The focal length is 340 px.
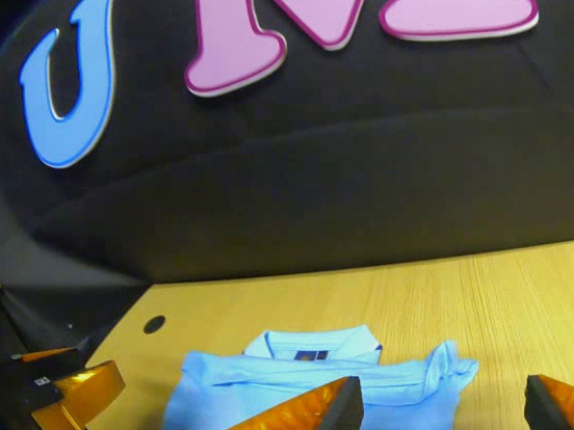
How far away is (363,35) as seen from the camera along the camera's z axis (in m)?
0.278

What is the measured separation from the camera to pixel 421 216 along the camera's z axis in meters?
0.388

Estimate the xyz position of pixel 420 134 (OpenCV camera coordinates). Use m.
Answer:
(0.134, -0.099, 0.321)

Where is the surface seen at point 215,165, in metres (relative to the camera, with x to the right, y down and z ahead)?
(-0.097, -0.070, 0.427)

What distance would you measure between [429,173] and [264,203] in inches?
8.48

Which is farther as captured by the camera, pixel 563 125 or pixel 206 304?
pixel 206 304

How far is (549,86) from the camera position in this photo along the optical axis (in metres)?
0.236

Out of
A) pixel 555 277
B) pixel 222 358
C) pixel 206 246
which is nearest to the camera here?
pixel 555 277

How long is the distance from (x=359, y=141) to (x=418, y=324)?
245 mm

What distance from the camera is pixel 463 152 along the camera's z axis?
1.040 ft

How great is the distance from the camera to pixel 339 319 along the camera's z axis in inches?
15.94

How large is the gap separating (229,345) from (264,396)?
11.8 cm

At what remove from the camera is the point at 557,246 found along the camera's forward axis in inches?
13.55

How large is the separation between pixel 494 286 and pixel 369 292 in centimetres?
16.8

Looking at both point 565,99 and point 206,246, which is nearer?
point 565,99

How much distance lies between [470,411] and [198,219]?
17.58 inches

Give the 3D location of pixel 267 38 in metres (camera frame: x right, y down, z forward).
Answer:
(-0.042, -0.202, 0.307)

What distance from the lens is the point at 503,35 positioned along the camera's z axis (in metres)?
0.227

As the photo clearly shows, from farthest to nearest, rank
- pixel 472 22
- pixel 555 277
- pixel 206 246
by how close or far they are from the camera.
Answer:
1. pixel 206 246
2. pixel 555 277
3. pixel 472 22

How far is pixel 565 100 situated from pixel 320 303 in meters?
0.421

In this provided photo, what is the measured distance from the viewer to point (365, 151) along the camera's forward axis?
35.5 centimetres

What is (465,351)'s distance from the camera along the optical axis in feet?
0.900

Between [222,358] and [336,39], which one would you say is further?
[222,358]
